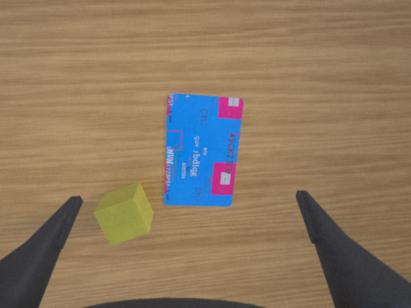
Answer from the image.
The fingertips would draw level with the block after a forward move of 2.3 cm.
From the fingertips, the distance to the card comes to 7.4 cm.
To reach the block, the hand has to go left.
